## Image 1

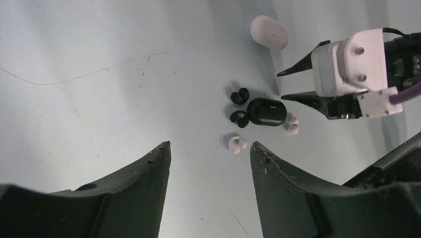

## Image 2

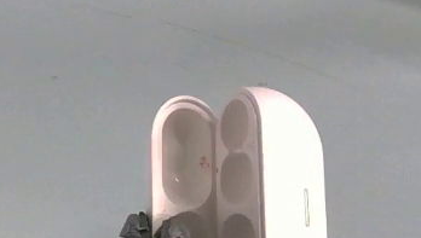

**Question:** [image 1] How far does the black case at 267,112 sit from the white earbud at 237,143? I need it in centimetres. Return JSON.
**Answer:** {"estimate_cm": 6.2}

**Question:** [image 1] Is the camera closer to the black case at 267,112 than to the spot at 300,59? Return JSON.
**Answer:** {"estimate": true}

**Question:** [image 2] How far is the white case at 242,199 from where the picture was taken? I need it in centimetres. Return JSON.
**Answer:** {"estimate_cm": 14.1}

